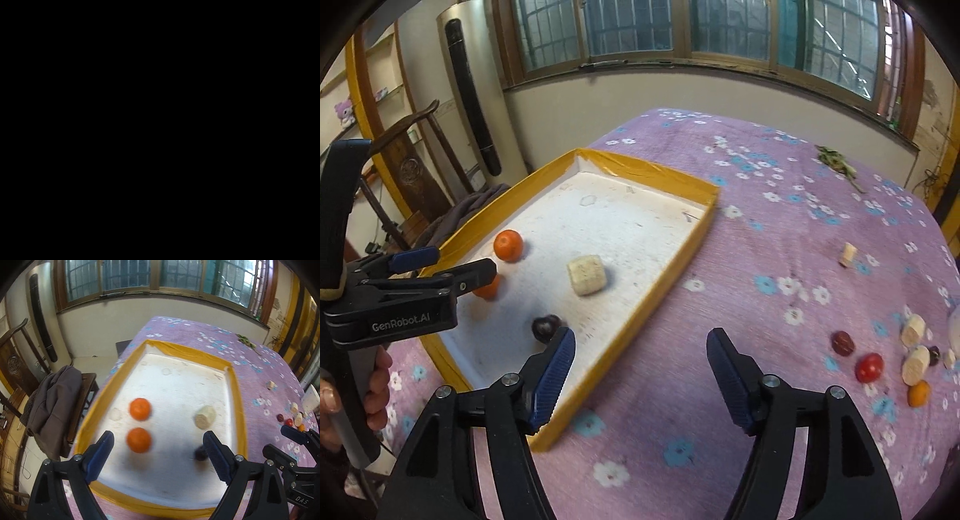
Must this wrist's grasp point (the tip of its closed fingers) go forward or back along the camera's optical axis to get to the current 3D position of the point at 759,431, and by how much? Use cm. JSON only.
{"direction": "back", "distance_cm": 7.2}

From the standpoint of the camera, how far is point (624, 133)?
471 mm

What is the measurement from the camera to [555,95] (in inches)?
50.99

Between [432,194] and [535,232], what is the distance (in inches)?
28.62

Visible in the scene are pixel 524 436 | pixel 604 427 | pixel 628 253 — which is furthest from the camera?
pixel 628 253

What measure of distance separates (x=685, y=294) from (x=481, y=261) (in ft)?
0.566

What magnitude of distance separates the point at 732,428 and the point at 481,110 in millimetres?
1911

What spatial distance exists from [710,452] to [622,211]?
26.8 cm

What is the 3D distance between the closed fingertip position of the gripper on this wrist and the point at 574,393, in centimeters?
5.8

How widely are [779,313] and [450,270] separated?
26.0 cm

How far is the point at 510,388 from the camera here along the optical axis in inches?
2.69

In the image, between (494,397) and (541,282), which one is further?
(541,282)

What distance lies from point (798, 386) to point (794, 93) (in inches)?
49.26

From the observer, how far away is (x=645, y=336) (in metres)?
0.199

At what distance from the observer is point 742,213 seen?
0.914 feet

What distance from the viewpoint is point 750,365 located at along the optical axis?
0.082 metres

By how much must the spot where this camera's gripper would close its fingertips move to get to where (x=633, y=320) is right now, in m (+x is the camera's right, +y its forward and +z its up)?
(-0.004, 0.041, -0.001)

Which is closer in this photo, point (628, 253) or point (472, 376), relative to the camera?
point (472, 376)

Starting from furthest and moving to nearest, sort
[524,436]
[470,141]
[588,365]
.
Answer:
[470,141] > [588,365] > [524,436]

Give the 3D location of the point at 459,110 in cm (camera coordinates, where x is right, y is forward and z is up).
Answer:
(-125.9, 112.4, 110.8)

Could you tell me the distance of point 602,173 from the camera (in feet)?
1.129

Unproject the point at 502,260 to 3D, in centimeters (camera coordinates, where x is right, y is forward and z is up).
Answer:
(-15.6, 25.5, 0.7)

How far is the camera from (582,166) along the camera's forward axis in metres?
0.355

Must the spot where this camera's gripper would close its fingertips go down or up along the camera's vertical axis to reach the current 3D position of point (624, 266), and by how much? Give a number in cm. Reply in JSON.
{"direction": "up", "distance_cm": 3.7}

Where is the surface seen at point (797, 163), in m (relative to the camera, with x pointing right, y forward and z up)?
(0.316, 0.380, 0.204)

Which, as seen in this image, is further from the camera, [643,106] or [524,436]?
[643,106]

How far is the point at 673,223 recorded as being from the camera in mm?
281
